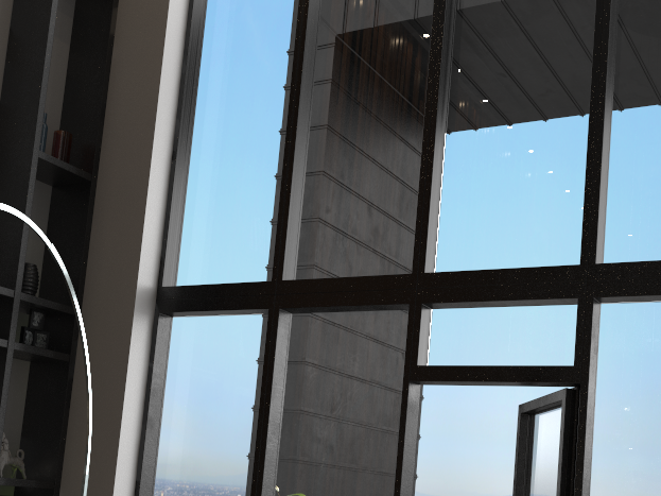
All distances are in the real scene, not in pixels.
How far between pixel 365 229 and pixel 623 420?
172 cm

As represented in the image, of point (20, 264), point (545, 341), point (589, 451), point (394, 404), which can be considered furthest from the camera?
point (20, 264)

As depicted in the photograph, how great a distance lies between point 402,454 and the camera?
4411mm

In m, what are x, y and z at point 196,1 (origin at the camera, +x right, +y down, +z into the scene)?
(-0.81, -1.47, 6.02)

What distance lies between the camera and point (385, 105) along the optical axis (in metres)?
5.16

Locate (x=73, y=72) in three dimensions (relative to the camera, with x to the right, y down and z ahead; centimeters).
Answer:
(-159, -106, 610)

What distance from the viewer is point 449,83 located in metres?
5.01

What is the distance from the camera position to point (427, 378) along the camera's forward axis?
14.6 ft

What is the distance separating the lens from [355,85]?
17.4 feet

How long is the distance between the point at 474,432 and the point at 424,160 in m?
18.6

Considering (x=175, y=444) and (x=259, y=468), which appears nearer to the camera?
(x=259, y=468)

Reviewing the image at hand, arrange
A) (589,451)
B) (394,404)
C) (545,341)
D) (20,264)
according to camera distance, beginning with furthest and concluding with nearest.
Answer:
(20,264)
(394,404)
(545,341)
(589,451)

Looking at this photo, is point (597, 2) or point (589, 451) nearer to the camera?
point (589, 451)

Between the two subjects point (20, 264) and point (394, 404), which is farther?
point (20, 264)

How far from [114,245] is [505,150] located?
236cm

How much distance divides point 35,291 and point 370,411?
2.15 meters

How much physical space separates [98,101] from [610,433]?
3666mm

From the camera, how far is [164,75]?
18.9 ft

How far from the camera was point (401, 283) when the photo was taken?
4.68m

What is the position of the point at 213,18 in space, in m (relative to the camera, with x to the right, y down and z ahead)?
(-0.71, -1.38, 6.02)

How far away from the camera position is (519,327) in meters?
4.40

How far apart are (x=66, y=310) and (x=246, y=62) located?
181 cm

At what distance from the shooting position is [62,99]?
19.9 ft
